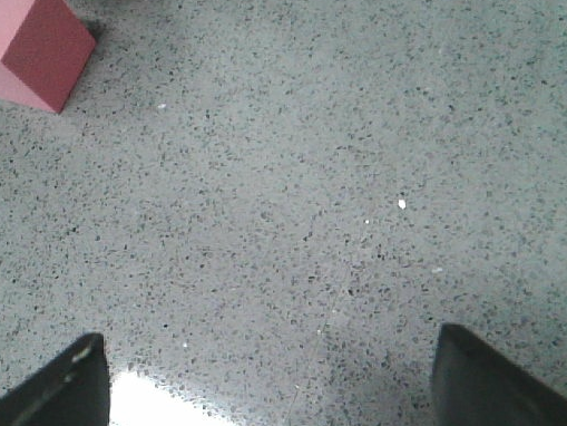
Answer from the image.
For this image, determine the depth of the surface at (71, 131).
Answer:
About 362 mm.
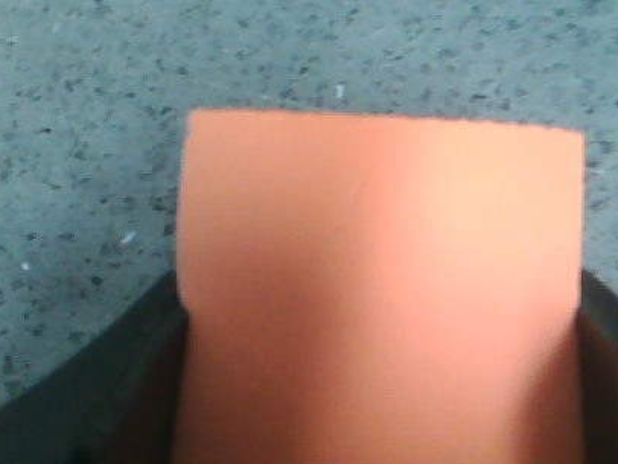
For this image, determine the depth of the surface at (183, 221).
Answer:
About 107 mm.
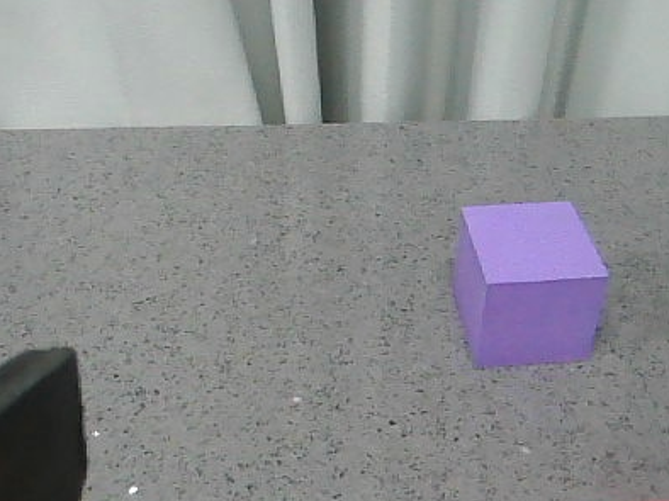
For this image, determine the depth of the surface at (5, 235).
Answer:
About 515 mm.
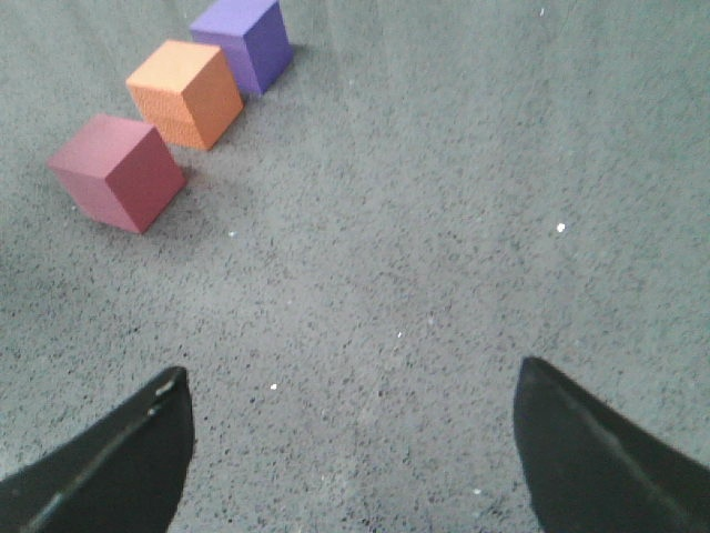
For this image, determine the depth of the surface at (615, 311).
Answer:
About 323 mm.
